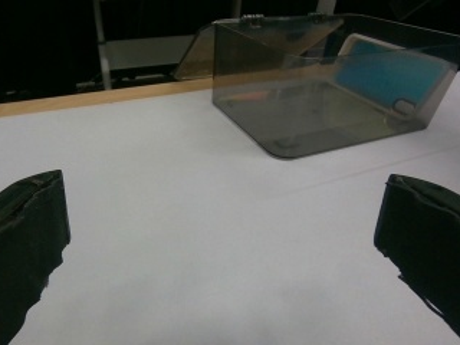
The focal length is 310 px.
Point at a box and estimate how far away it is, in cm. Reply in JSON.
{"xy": [332, 82], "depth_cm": 26.8}
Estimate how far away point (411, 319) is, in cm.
17.5
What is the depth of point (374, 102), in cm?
30.6
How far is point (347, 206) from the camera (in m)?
0.25
